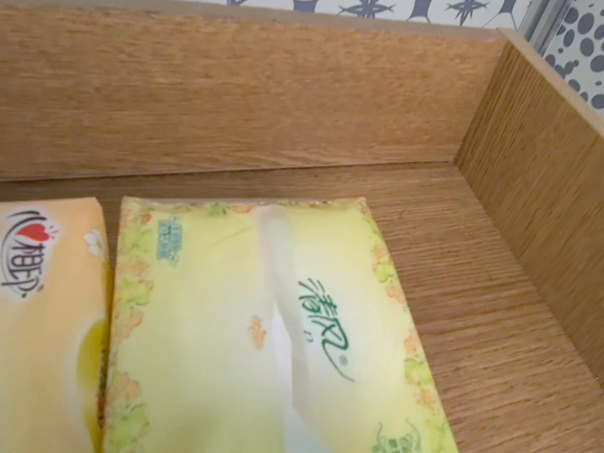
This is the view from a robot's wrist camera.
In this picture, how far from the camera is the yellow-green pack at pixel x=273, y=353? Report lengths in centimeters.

Close to 12.8 centimeters.

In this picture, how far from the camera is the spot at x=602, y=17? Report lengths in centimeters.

Close to 51.0 centimeters.

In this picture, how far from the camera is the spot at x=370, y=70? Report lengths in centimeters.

Close to 23.6 centimeters.

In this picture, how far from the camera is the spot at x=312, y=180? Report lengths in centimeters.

Close to 26.4 centimeters.

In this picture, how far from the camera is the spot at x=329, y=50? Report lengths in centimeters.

Close to 22.2 centimeters.

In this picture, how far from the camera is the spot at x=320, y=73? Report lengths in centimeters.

Close to 23.0 centimeters.

